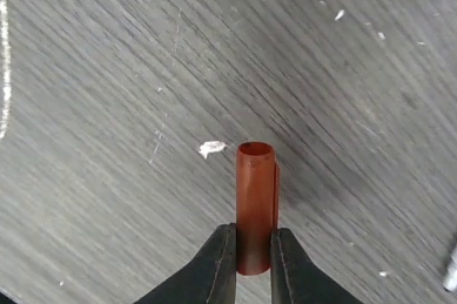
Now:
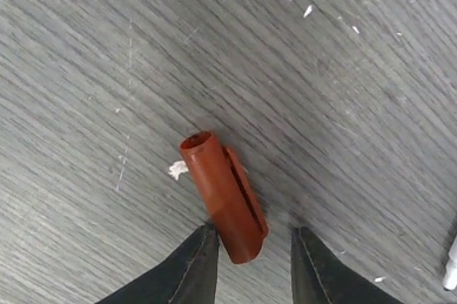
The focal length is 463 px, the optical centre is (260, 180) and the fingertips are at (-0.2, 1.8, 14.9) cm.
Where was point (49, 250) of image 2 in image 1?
[84, 211]
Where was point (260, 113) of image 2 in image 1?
[287, 104]
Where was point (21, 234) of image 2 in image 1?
[61, 193]
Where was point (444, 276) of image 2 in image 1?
[445, 277]
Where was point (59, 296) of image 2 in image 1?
[87, 255]
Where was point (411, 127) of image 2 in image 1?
[426, 131]
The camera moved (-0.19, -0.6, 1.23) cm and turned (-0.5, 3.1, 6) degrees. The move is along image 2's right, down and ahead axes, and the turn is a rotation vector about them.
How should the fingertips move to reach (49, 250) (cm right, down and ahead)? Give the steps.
In image 1: (84, 211)
Lens distortion: small
With the camera's turn undone = (84, 211) rotated by (0.5, -3.1, -6) degrees = (59, 228)
Disparity in y = 228 - 250 = -22 px
Pixels from centre = 228 - 180 = 48 px
Depth = (focal length * move down - pixels from centre * move ahead) / disparity = (463 * (-0.6) - 48 * 1.23) / (-22) = (-277.8 - 59.04) / (-22) = -336.84 / (-22) = 15.3 cm
Right of the camera = (x - centre x) * depth / focal length = (49 - 260) * 15.3 / 463 = -7.0 cm
Down from the camera = (y - centre y) * depth / focal length = (250 - 180) * 15.3 / 463 = 2.3 cm
Offset = (right, down, depth) - fingertips = (-7.0, 2.3, 15.3) - (-0.2, 1.8, 14.9) = (-6.8, 0.5, 0.4) cm
Would closing now pinch that exact spot? no
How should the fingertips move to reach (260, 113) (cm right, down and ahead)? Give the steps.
In image 1: (287, 104)
Lens distortion: small
With the camera's turn undone = (287, 104) rotated by (0.5, -3.1, -6) degrees = (254, 99)
Disparity in y = 99 - 113 = -14 px
Pixels from centre = 99 - 180 = -81 px
Depth = (focal length * move down - pixels from centre * move ahead) / disparity = (463 * (-0.6) - (-81) * 1.23) / (-14) = (-277.8 - (-99.63)) / (-14) = -178.17 / (-14) = 12.7 cm
Right of the camera = (x - centre x) * depth / focal length = (260 - 260) * 12.7 / 463 = 0.0 cm
Down from the camera = (y - centre y) * depth / focal length = (113 - 180) * 12.7 / 463 = -1.8 cm
Offset = (right, down, depth) - fingertips = (0.0, -1.8, 12.7) - (-0.2, 1.8, 14.9) = (0.2, -3.6, -2.2) cm
Would closing now pinch that exact spot? no
